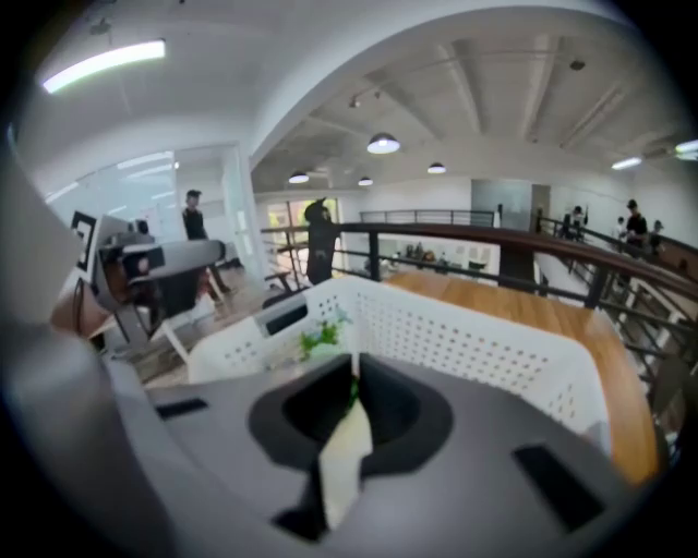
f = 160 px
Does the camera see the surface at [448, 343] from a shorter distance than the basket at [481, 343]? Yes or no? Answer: no
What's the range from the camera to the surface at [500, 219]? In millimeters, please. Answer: 3736 millimeters
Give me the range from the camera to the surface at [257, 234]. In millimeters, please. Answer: 2360 millimeters
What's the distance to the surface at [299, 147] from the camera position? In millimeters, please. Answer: 4314 millimeters
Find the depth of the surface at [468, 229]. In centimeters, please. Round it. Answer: 68 centimeters
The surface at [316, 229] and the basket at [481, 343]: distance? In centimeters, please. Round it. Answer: 112 centimeters
